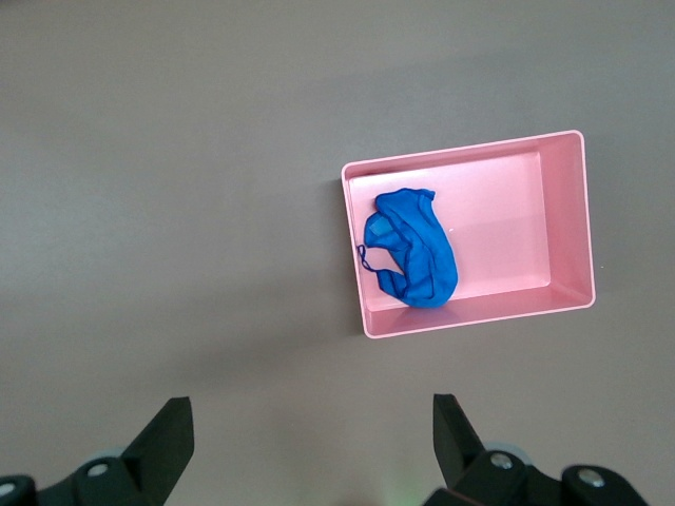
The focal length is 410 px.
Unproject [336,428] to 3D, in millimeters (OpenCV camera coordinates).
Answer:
(-5, 294, 687)

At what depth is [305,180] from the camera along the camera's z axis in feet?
2.083

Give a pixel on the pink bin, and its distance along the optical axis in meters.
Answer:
[506,242], 0.643 meters

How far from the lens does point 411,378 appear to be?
675 mm

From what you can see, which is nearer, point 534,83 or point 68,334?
point 534,83

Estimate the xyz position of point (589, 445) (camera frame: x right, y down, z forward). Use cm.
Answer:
(42.4, 32.5, 68.8)

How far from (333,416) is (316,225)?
1.061ft

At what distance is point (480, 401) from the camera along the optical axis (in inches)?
26.75

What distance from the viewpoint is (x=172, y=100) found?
0.621 meters

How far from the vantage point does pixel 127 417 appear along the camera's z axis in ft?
2.254

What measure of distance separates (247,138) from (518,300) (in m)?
0.482

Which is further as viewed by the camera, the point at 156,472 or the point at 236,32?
the point at 236,32

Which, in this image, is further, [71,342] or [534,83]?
[71,342]

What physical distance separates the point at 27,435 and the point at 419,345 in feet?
2.241

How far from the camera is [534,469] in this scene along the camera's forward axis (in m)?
0.106

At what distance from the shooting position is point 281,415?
685 millimetres

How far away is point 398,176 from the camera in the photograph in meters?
0.630

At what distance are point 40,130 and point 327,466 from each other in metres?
0.716
